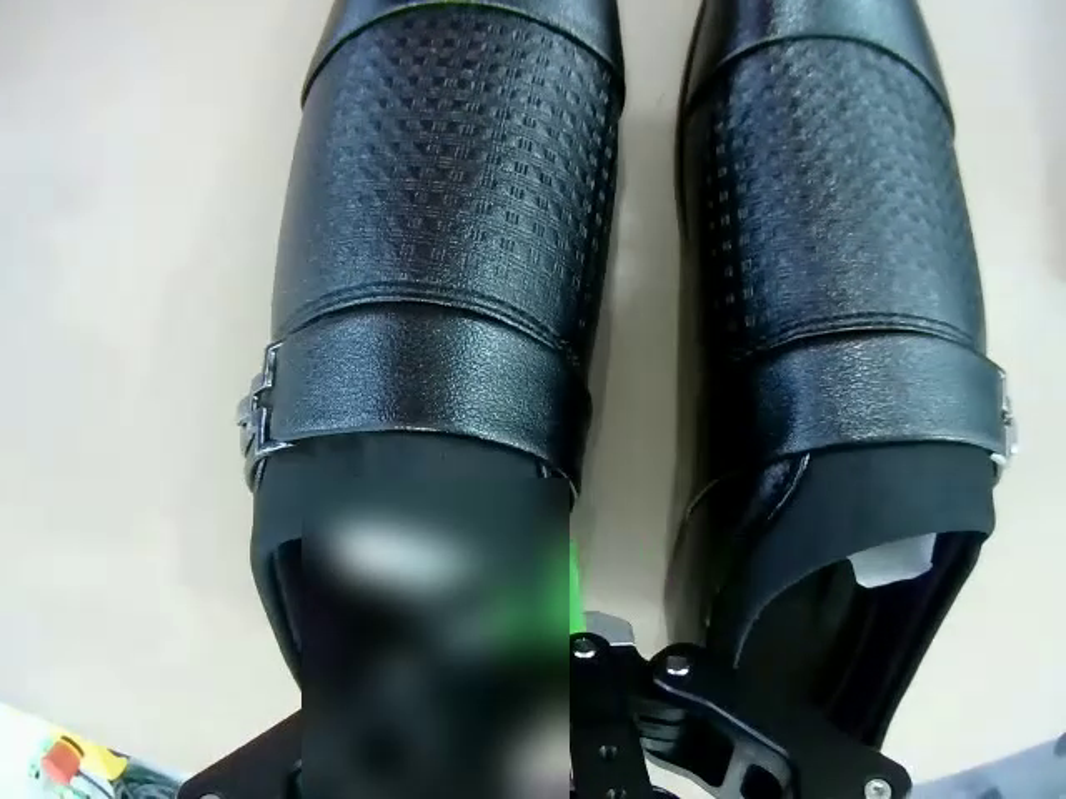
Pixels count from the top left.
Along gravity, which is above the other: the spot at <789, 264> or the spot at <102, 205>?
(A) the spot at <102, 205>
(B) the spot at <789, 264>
(B)
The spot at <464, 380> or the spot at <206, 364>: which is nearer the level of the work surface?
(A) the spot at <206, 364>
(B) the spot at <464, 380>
(A)
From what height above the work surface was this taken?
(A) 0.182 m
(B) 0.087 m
(A)
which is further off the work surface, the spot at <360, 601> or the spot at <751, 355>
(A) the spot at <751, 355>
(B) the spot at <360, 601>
(B)
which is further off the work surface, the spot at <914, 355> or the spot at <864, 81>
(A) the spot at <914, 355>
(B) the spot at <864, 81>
(A)
